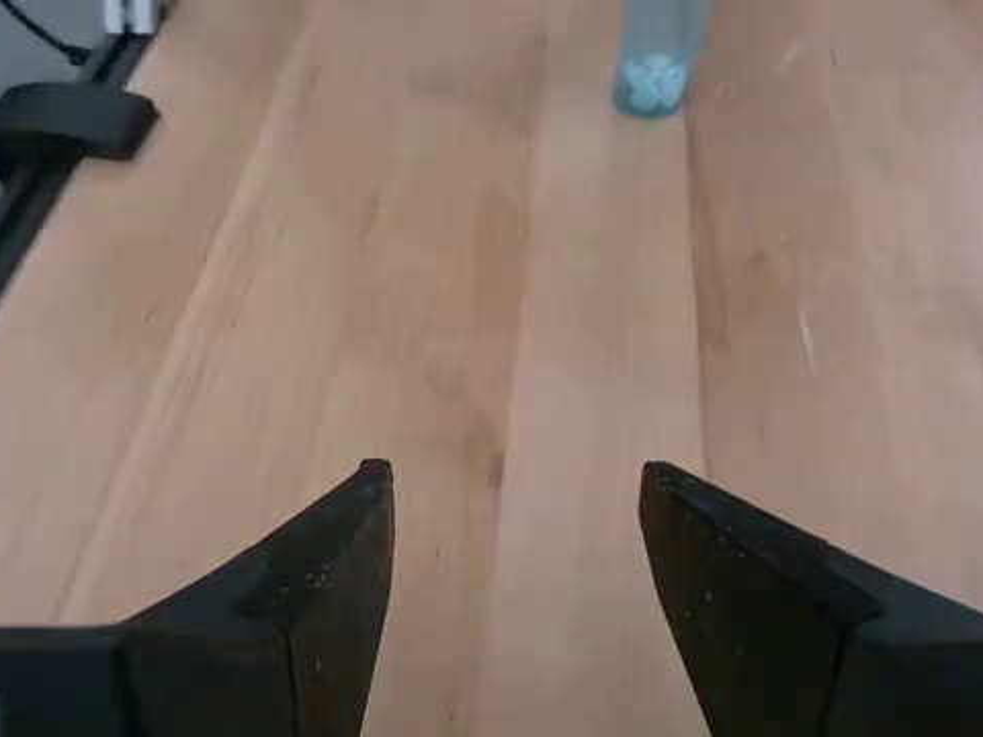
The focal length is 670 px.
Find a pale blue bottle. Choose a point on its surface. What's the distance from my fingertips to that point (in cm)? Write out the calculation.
Where the fingertips would meet: pixel (529, 483), depth ≈ 10.9 cm
Pale blue bottle: pixel (654, 68), depth ≈ 19.9 cm
Forward = object depth - fingertip depth = 19.9 - 10.9 = 9.0 cm
Right of the fingertips ≈ 4.6 cm
Down from the fingertips ≈ -10.9 cm
Total distance = √(forward² + right² + down²) = √(9.0² + 4.6² + (-10.9)²) = 14.9 cm
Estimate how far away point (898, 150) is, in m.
0.20
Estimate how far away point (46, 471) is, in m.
0.16
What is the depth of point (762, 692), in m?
0.07
